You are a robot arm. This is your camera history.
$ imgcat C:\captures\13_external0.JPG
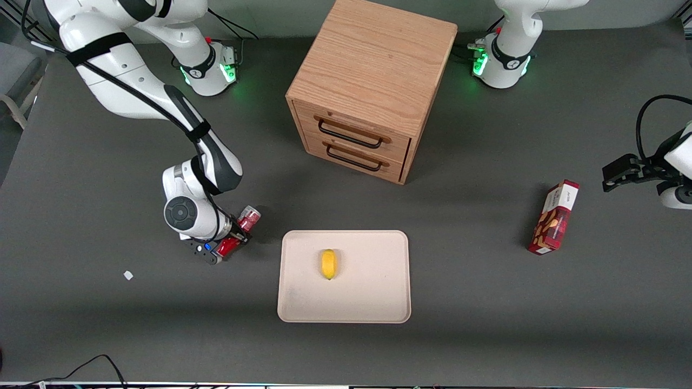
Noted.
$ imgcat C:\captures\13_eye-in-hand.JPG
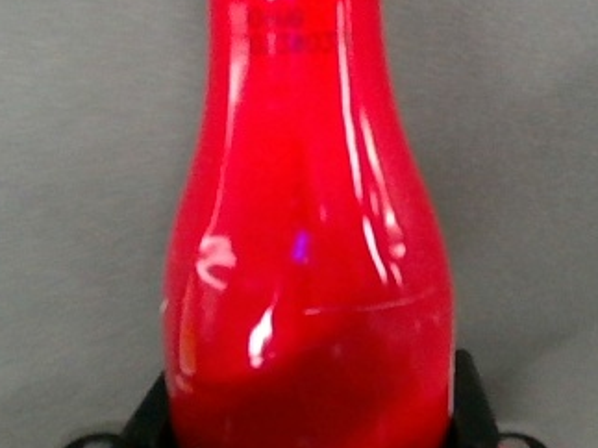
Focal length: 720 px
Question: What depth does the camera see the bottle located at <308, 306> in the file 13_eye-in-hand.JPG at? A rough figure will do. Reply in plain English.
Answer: The camera is 111 mm from the bottle located at <308, 306> in the file 13_eye-in-hand.JPG.

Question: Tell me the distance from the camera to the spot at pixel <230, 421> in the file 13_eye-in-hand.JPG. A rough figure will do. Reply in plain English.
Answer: The camera is 118 mm from the spot at pixel <230, 421> in the file 13_eye-in-hand.JPG.

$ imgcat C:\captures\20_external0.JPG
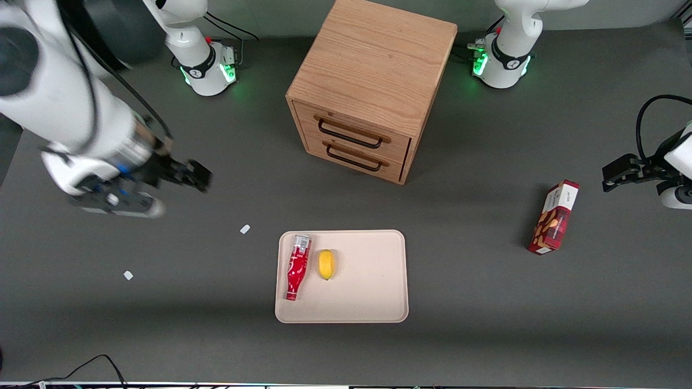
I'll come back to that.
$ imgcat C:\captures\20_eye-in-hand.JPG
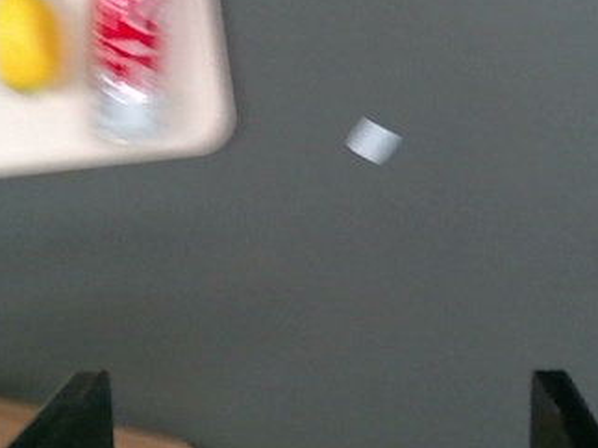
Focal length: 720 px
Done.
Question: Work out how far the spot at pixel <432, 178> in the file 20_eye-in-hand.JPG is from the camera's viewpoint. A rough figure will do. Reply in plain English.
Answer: 588 mm, roughly.

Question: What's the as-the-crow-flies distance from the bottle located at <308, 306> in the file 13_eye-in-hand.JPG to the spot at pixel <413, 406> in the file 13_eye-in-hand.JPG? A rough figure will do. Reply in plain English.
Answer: Approximately 26 mm.

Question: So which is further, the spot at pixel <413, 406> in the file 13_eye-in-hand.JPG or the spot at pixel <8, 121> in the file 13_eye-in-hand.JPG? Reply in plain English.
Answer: The spot at pixel <8, 121> in the file 13_eye-in-hand.JPG is further away.

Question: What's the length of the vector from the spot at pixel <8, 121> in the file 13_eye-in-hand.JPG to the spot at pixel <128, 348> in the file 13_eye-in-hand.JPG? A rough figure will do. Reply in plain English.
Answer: 53 mm

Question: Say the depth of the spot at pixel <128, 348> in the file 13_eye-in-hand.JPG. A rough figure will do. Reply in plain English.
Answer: I'd estimate 159 mm.

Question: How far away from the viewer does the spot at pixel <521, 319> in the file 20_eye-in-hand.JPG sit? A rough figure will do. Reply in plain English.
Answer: Somewhere near 619 mm.

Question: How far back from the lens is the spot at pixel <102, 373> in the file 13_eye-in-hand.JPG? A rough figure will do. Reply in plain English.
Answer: 160 mm.

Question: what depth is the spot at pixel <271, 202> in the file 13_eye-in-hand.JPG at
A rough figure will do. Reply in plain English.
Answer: About 111 mm.

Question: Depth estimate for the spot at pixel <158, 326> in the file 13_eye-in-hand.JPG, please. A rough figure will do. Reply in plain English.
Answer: The spot at pixel <158, 326> in the file 13_eye-in-hand.JPG sits about 157 mm away.

